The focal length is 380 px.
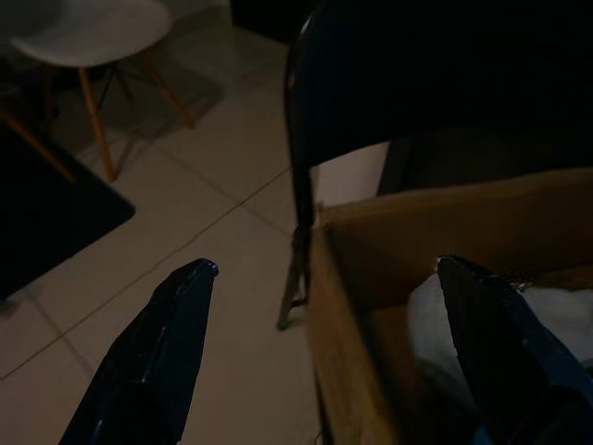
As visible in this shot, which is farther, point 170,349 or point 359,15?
point 359,15

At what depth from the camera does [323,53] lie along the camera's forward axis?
35.2cm

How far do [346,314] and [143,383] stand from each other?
0.197 m

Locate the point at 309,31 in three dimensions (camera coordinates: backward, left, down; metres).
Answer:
(-0.341, -0.009, -0.173)

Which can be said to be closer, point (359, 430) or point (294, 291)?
point (359, 430)

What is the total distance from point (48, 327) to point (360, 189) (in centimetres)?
77.3

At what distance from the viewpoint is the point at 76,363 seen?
82.0 cm

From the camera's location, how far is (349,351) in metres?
0.233

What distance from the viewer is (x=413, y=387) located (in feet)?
1.253

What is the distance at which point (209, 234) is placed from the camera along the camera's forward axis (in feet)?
3.406

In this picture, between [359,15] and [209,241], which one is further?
[209,241]

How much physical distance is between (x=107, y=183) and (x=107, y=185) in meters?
0.015

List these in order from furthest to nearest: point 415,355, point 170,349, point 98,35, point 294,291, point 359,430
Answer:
1. point 98,35
2. point 294,291
3. point 415,355
4. point 359,430
5. point 170,349

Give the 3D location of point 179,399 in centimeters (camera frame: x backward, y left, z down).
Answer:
(-7.8, 2.5, 3.7)

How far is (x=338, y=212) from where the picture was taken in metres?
0.316

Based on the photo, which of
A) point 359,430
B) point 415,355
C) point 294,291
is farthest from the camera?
point 294,291

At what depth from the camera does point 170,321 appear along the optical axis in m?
0.076

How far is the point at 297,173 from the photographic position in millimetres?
395

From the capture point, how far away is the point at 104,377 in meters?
0.066

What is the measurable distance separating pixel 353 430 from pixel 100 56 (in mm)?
975

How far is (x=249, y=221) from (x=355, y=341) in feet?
2.815

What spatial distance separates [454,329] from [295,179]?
31.2cm

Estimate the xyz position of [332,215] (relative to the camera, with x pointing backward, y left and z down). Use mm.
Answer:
(-314, -27, -5)
